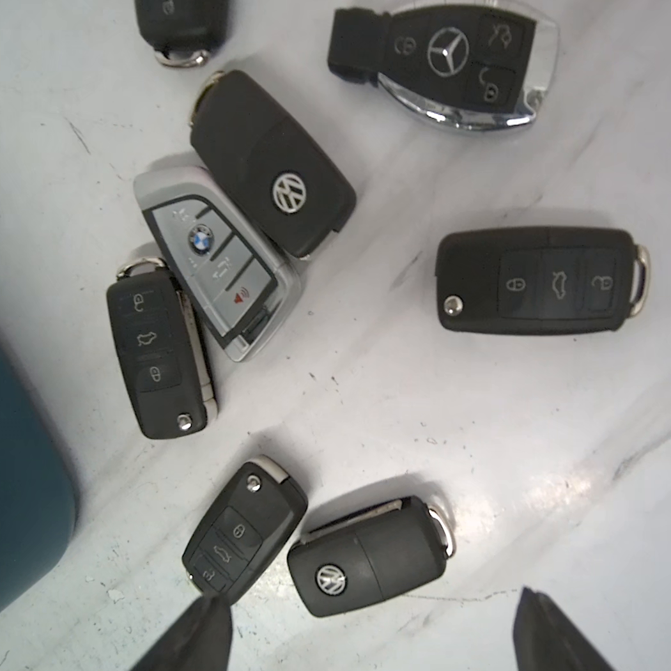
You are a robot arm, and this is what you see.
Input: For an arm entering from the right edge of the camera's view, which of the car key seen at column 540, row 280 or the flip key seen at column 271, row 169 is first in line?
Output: The car key
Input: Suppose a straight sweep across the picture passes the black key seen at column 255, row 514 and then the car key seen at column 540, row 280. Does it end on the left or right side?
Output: Right
